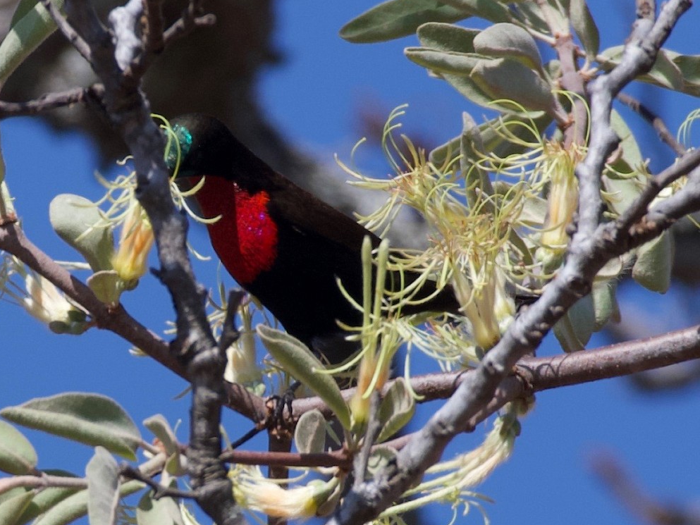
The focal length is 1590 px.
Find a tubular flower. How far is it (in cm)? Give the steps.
Position in the image: (278, 495)
Edge pixels: (233, 488), (326, 500)
Size in pixels = √((326 - 233)² + (500 - 488)²) = 94 px
Real size ≈ 2.0 cm
Distance = focal length × real size / size in pixels = 1590 × 2.0 / 94 = 33.8 cm
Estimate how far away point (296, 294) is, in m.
0.488
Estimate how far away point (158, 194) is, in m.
0.289
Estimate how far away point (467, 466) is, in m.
0.342
